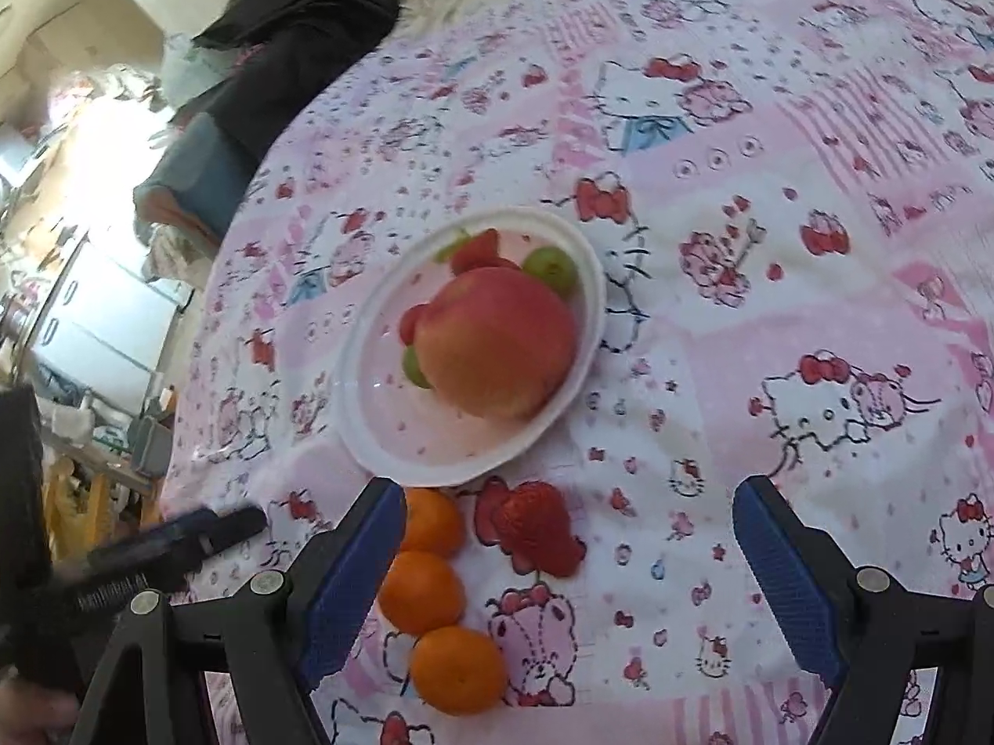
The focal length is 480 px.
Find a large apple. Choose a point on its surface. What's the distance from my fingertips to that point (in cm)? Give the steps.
Where the fingertips would meet: at (572, 487), depth ≈ 12.9 cm
Large apple: at (495, 350), depth ≈ 22.9 cm
Ahead = object depth - fingertip depth = 22.9 - 12.9 = 10.0 cm
Right of the fingertips ≈ -3.6 cm
Down from the fingertips ≈ -3.8 cm
Distance = √(ahead² + right² + down²) = √(10.0² + (-3.6)² + (-3.8)²) = 11.3 cm
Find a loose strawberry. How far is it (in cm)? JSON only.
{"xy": [536, 527], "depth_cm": 20.6}
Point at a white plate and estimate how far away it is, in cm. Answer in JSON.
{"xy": [377, 428], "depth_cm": 29.8}
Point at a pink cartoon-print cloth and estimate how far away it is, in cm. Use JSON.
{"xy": [862, 335], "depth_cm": 19.4}
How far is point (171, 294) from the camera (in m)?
2.06
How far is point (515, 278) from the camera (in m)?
0.24
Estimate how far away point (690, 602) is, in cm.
17.8
